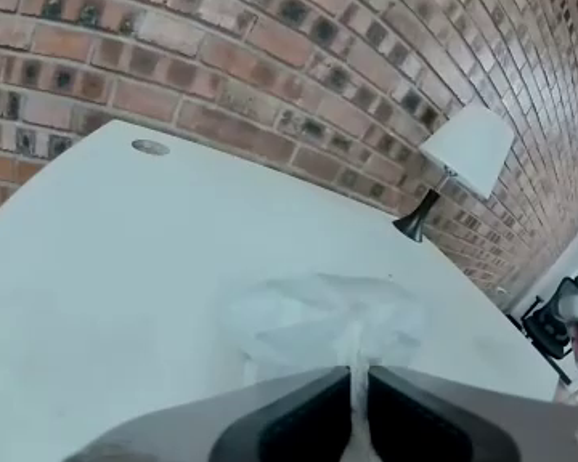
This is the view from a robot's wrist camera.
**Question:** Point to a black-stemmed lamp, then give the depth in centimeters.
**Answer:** (471, 153), 41.5 centimeters

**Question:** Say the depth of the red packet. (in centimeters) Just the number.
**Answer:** no red packet in view

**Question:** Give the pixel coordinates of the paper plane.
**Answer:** paper plane not visible

